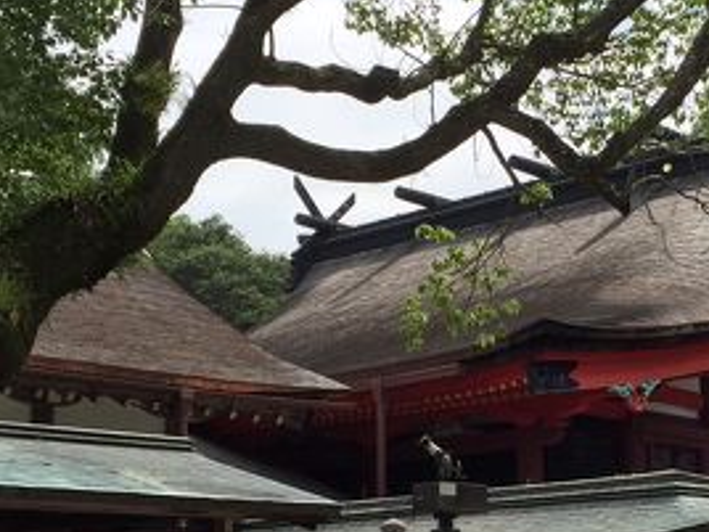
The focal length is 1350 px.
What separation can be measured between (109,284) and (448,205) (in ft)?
34.8

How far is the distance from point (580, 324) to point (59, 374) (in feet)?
19.1

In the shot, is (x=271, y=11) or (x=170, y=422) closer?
(x=271, y=11)

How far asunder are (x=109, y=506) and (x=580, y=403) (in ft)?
26.4

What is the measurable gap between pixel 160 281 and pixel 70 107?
9.85 meters

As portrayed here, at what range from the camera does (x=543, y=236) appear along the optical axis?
2343cm

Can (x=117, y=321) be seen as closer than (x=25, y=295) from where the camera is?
No

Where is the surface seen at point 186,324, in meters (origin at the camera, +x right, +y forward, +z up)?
(-2.21, 18.34, -0.79)

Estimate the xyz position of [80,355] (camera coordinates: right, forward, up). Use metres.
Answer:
(-2.99, 15.27, -1.01)

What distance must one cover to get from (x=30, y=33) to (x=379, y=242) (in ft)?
63.4

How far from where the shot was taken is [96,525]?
12.2 metres

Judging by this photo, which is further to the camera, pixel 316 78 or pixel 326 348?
pixel 326 348

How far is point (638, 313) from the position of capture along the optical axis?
16.7 metres

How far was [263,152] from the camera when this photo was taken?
8.98m

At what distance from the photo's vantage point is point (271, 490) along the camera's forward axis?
1135 centimetres

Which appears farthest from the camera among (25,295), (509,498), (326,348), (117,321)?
(326,348)

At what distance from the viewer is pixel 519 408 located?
16.7 m

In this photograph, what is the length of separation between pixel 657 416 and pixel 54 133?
1019 cm

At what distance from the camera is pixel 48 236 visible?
27.5ft

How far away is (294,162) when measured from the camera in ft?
29.5

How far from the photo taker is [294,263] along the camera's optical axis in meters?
30.5

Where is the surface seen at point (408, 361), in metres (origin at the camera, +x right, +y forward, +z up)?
(0.69, 17.29, -1.22)

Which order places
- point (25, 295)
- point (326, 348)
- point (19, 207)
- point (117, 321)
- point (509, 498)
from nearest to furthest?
point (25, 295)
point (19, 207)
point (509, 498)
point (117, 321)
point (326, 348)
